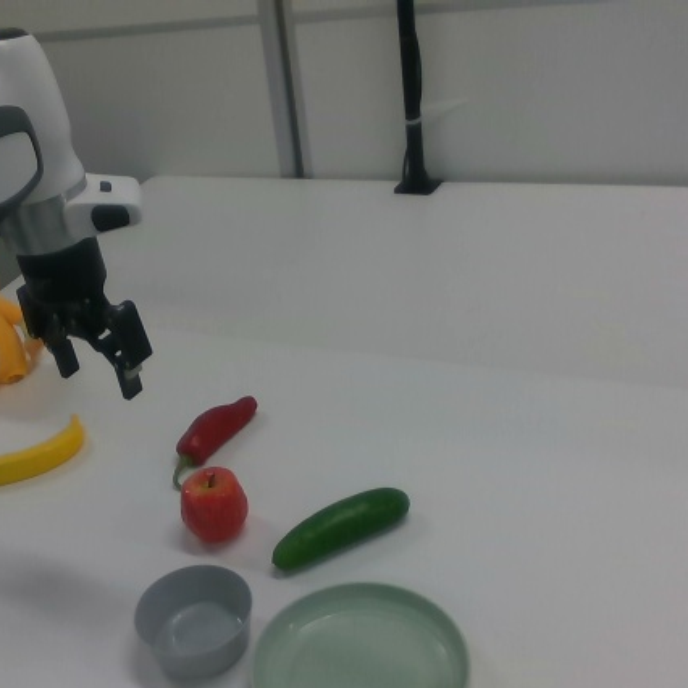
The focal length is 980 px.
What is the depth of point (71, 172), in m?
0.83
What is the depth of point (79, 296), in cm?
88.5
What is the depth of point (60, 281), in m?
0.87
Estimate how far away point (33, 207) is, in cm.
82.4
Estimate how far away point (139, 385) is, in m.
0.94
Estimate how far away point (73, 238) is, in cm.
85.1
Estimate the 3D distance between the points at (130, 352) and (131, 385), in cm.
4.8
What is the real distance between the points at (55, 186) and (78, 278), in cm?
8.9
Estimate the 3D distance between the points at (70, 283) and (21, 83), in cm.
18.0
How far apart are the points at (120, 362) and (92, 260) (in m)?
0.10
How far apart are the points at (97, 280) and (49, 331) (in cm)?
9.3
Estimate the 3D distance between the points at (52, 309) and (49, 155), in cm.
17.3
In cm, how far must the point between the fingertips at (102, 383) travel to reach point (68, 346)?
5.4
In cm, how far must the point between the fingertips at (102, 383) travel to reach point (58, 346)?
5.8
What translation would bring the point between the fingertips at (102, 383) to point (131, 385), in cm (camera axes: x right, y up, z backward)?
3.3, -0.2, 4.8
